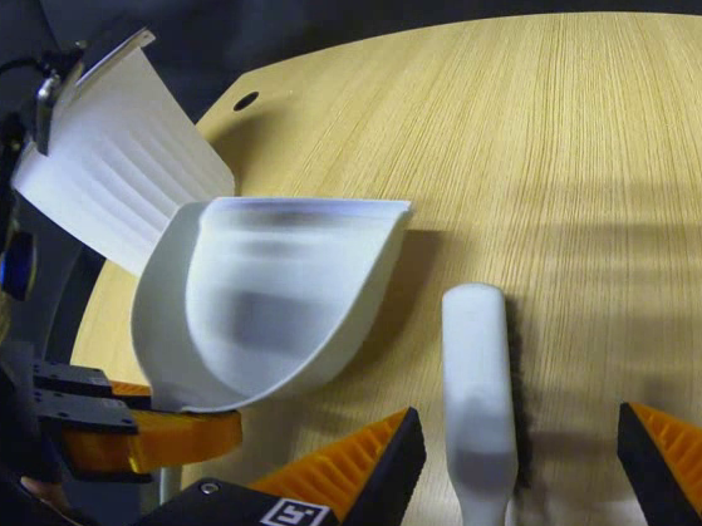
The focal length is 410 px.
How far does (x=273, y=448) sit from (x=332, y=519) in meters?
0.225

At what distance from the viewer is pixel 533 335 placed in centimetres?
22.8

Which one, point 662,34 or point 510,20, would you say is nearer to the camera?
point 662,34

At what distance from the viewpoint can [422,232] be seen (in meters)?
0.315

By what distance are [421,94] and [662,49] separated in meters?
0.300

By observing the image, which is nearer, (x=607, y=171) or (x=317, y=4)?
(x=607, y=171)

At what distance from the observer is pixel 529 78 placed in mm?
361

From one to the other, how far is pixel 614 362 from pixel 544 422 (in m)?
0.059

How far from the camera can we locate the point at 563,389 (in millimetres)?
201

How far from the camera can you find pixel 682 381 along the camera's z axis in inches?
6.39

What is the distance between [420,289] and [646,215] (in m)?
0.176

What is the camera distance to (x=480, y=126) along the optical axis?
1.154ft

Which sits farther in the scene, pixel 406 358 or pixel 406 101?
pixel 406 101

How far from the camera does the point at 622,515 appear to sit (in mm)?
144

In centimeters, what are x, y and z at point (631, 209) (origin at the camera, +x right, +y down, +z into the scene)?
(19.5, -4.4, 23.3)

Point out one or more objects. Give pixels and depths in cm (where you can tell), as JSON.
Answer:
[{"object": "dustpan", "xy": [265, 293]}, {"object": "white broom", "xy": [479, 394], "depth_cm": 19.3}, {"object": "bin", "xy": [108, 156]}]

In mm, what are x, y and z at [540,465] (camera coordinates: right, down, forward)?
(95, 134, 185)

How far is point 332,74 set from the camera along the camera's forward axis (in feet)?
1.883
